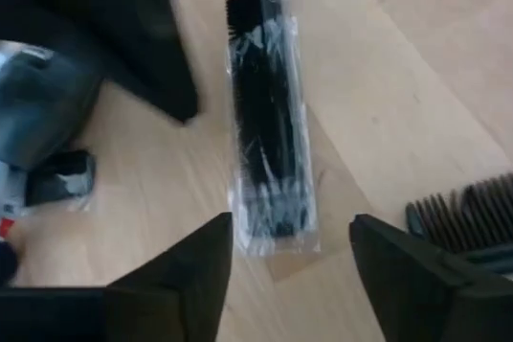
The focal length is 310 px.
### What does the arm have to do, in the gripper's frame, to bring its fingertips to the bare black comb @ 499,208? I need it in centimeters. Answer in JSON. Positive means right and down and forward.
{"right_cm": 6.7, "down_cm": -0.9, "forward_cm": -0.6}

